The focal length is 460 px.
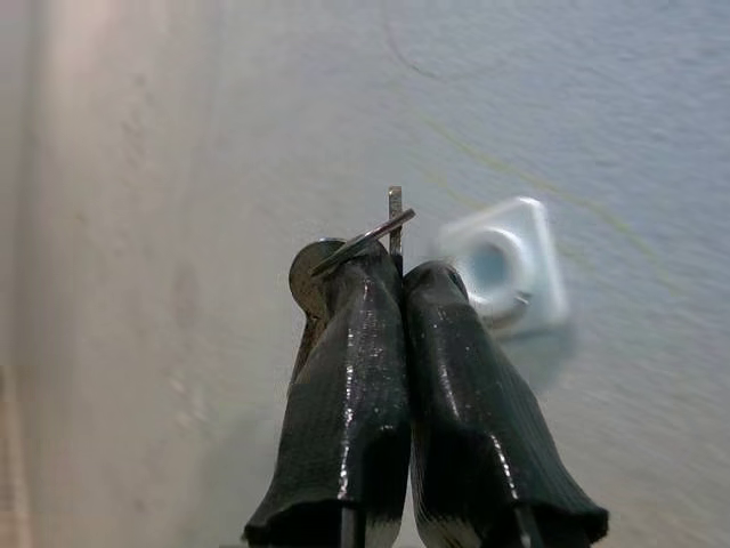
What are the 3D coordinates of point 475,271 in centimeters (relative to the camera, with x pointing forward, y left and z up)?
(15.2, -3.6, -0.1)

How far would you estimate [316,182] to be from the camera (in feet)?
0.756

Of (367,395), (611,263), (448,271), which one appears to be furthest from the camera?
(611,263)

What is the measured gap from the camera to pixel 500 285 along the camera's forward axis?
145 millimetres

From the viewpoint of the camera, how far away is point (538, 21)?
14.6cm

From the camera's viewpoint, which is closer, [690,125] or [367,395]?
[367,395]

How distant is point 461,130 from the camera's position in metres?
0.166

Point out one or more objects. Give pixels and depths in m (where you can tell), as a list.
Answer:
- mount (502,266): 0.144 m
- key ring (363,242)

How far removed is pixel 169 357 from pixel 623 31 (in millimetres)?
357

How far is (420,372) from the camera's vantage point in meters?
0.066

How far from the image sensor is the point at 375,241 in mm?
108

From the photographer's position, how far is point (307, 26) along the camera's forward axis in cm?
24.3

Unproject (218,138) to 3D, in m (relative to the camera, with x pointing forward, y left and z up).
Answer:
(0.313, 0.101, 0.088)

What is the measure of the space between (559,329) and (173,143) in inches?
13.50

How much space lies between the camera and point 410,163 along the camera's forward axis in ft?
0.604

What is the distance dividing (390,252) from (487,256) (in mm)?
45

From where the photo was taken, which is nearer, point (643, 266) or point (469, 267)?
point (643, 266)

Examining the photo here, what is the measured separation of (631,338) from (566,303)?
0.74 inches
